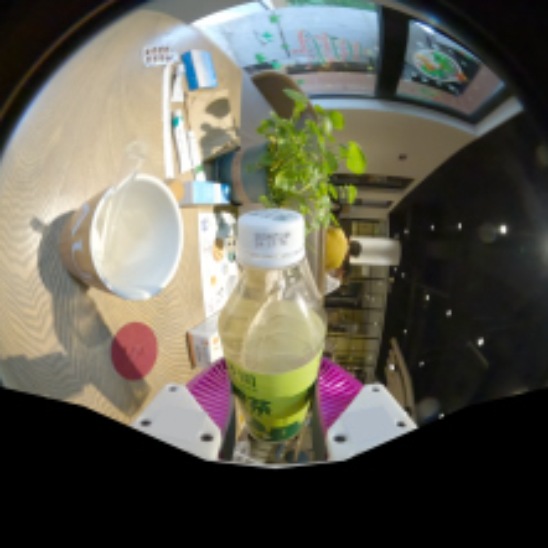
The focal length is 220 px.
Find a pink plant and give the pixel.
Not found
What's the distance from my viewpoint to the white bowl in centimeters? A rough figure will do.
Approximately 16 centimeters
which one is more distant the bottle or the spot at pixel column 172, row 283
The spot at pixel column 172, row 283
